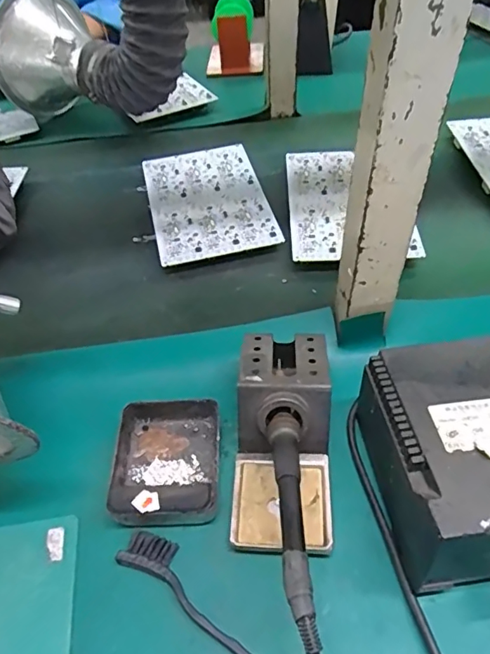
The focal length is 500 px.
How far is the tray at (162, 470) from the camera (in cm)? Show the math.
Edges: (162, 401), (162, 526)
True span: about 9.5 cm
Apparent span = 526 - 401 = 125 px
Depth = focal length * true span / apparent span = 500 * 9.5 / 125 = 38.0 cm
